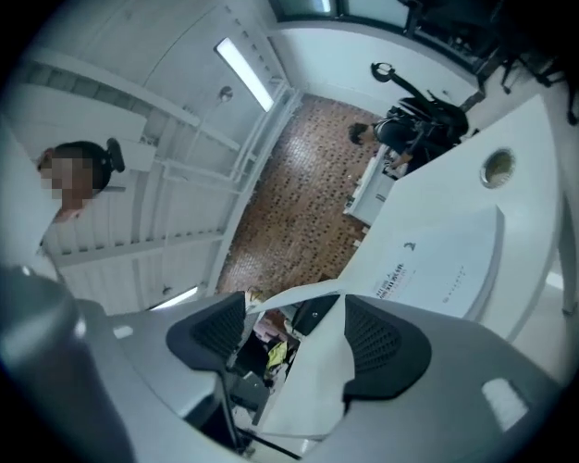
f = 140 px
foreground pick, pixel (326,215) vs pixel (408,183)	pixel (408,183)
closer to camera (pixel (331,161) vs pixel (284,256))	pixel (331,161)
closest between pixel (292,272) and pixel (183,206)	pixel (183,206)
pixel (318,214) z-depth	2.18 meters
